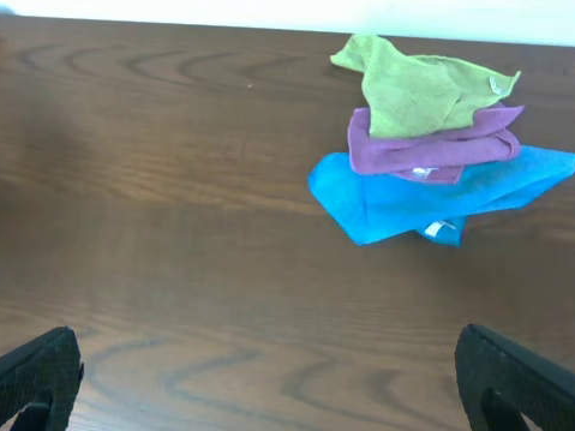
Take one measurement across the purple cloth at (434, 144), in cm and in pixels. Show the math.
Actual size ≈ 22.4 cm
Edges: (350, 147), (517, 142)
Size in pixels = √((517 − 350)² + (147 − 142)²) = 167 px
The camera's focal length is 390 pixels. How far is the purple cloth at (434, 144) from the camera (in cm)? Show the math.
Depth = focal length × actual size / size in pixels = 390 × 22.4 / 167 = 52.3 cm
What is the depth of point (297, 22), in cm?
66.0
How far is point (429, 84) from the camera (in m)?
0.547
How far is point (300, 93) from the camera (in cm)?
60.7
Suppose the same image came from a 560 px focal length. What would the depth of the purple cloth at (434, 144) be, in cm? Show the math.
Depth = focal length × actual size / size in pixels = 560 × 22.4 / 167 = 75.1 cm
